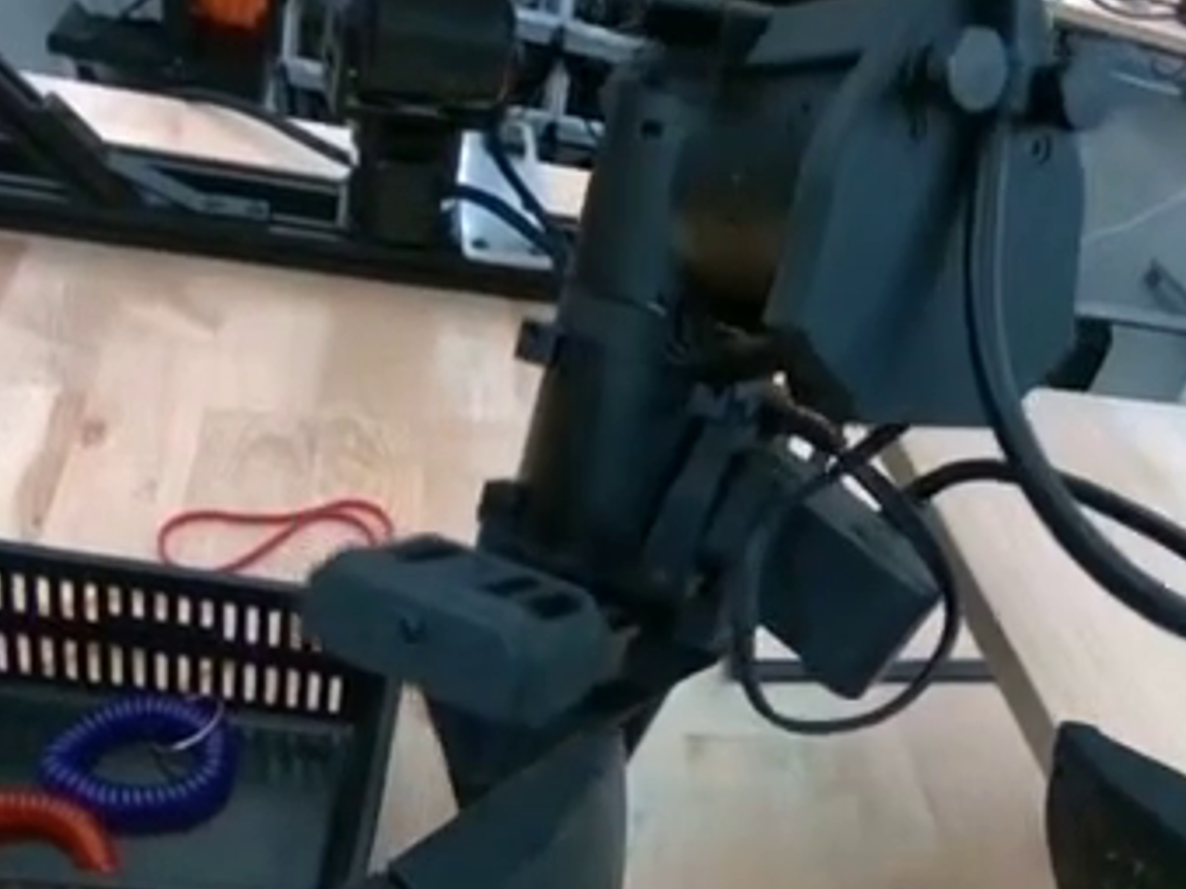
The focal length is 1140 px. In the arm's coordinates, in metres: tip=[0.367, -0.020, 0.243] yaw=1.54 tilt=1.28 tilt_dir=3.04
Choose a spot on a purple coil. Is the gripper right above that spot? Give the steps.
Purple coil: pixel (169, 726)
Spot straight below the gripper: below the image
Offset right in the image: about -0.143 m
Offset up in the image: about 0.182 m
Image right, in the arm's axes = (cos(yaw), sin(yaw)) = (cos(1.54), sin(1.54)) = (0.031, 1.000)
Image up, in the arm's axes = (-sin(yaw), cos(yaw)) = (-1.000, 0.031)
Move = offset right * image right + offset up * image up = -0.143 * (0.031, 1.000) + 0.182 * (-1.000, 0.031) = (-0.186, -0.137) m
Goal = tip + move = (0.367, -0.020) + (-0.186, -0.137) = (0.181, -0.157) m
Distance to move = sqrt((-0.186)^2 + (-0.137)^2) = 0.231 m
Lined up (within 0.02 m)? 0.231 >= 0.02, so no
